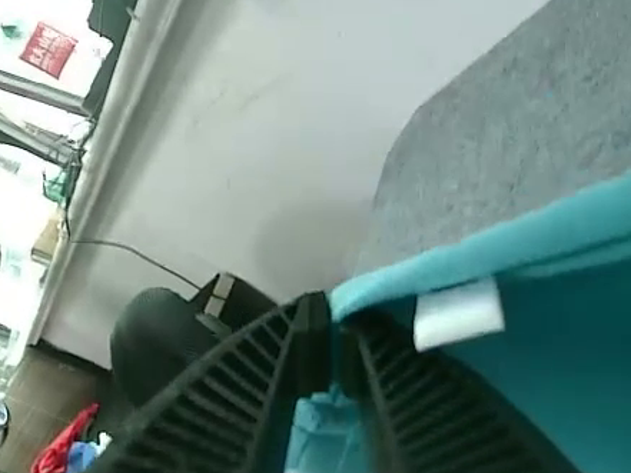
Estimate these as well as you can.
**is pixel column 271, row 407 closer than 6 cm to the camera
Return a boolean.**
false

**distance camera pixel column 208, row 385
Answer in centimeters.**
10.5 cm

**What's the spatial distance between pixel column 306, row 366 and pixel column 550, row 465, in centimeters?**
5.0 cm

